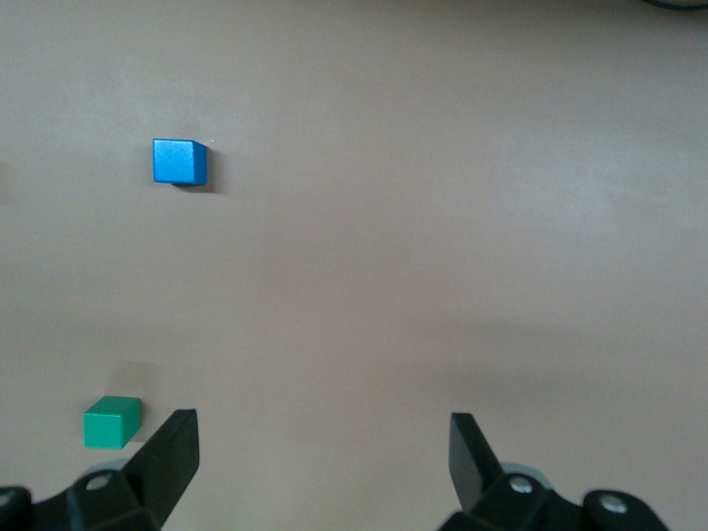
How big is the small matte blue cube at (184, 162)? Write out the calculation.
Actual size ≈ 6.1 cm
Opposite edges: (153, 162), (206, 162)
Size in pixels = 206 - 153 = 53 px
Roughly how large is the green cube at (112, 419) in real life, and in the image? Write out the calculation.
Actual size ≈ 6.7 cm
Opposite edges: (112, 396), (112, 448)
Size in pixels = 448 - 396 = 52 px
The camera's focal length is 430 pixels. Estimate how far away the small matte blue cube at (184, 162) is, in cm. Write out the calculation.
Depth = focal length · actual size / size in pixels = 430 · 6.1 / 53 = 49.5 cm
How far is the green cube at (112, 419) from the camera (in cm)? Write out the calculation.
Depth = focal length · actual size / size in pixels = 430 · 6.7 / 52 = 55.4 cm
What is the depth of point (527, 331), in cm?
60.2
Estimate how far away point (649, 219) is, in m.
0.585
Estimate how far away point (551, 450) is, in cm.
63.2
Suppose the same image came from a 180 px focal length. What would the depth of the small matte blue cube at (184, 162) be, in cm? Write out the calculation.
Depth = focal length · actual size / size in pixels = 180 · 6.1 / 53 = 20.7 cm
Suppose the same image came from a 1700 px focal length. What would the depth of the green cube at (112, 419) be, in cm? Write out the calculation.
Depth = focal length · actual size / size in pixels = 1700 · 6.7 / 52 = 219.0 cm
